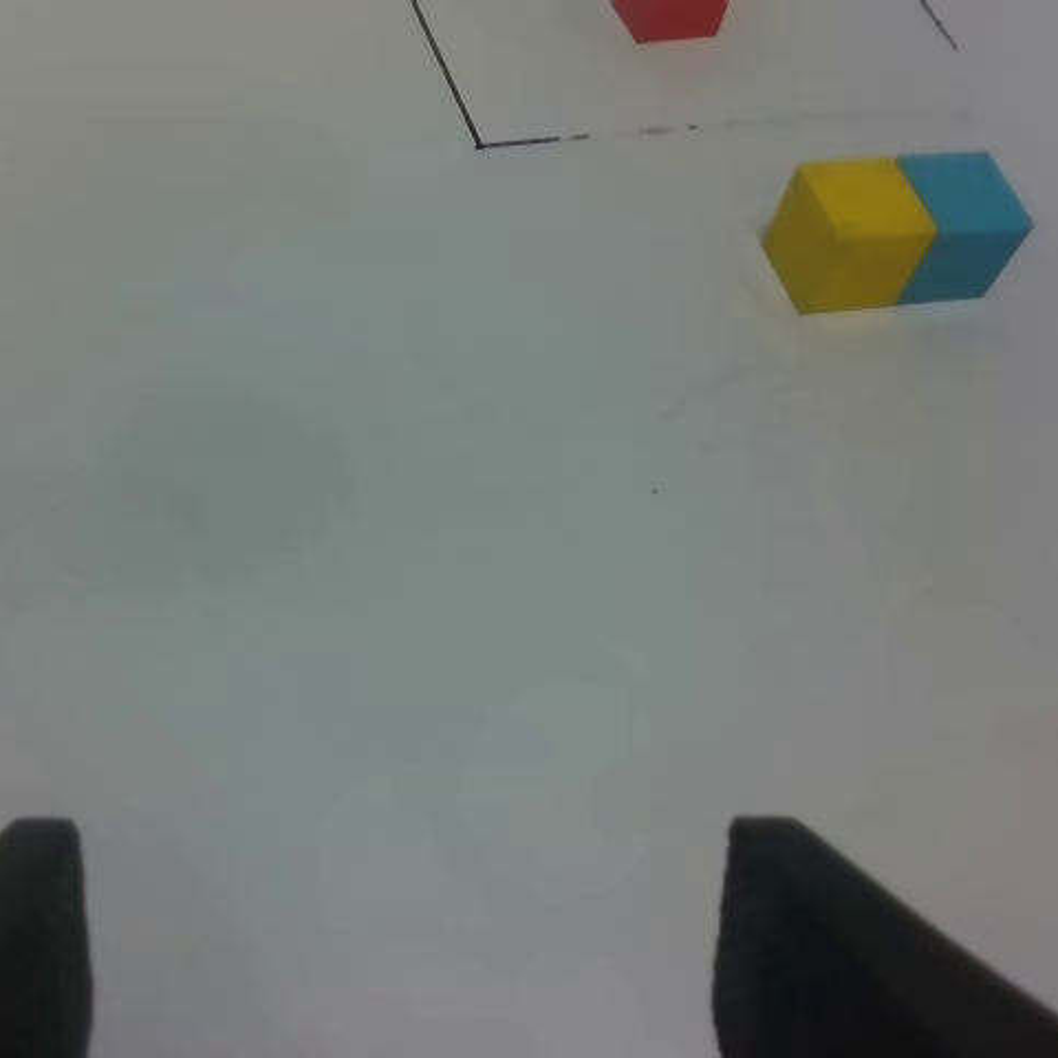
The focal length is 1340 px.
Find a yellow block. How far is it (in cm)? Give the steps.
Pixel: (849, 232)
Endpoints: (765, 240), (934, 230)
Apparent size = sqrt((934 - 765)**2 + (240 - 230)**2) = 169 px
Actual size ~ 5.9 cm
Depth = focal length * actual size / apparent size = 1340 * 5.9 / 169 = 46.8 cm
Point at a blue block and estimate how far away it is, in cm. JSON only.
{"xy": [970, 221], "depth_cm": 46.7}
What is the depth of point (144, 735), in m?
0.369
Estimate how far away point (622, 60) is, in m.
0.562
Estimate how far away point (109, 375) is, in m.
0.442
